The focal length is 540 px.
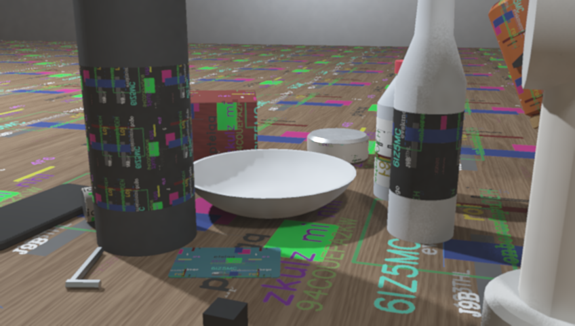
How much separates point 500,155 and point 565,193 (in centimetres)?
51.7

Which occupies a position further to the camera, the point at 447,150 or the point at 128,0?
the point at 447,150

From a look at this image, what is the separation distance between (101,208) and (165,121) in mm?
93

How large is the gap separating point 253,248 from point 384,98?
0.220 metres

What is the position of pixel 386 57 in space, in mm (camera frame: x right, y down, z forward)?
(467, -499, 2532)

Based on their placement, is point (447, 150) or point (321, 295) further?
point (447, 150)

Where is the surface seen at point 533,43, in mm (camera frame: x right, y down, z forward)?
(117, -56, 254)

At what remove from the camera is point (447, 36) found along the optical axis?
0.438 meters

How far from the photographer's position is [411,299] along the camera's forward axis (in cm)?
37.8

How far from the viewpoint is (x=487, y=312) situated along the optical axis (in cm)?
31.2

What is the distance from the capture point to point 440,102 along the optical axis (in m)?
0.437

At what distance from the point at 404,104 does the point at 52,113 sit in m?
0.858

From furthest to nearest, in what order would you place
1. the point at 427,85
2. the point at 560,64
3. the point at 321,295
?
1. the point at 427,85
2. the point at 321,295
3. the point at 560,64

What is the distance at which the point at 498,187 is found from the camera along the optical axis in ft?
2.050

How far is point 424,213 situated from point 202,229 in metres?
0.203

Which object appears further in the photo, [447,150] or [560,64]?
[447,150]

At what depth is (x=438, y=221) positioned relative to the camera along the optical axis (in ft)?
1.527

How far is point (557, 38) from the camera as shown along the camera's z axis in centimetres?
24.9

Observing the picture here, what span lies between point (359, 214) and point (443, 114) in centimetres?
14.7

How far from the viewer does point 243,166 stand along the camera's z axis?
24.67 inches

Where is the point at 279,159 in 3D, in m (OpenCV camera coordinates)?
(-0.010, -0.004, 0.636)

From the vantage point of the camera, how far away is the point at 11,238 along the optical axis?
462mm

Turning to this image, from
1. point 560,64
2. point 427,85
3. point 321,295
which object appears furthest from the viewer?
point 427,85
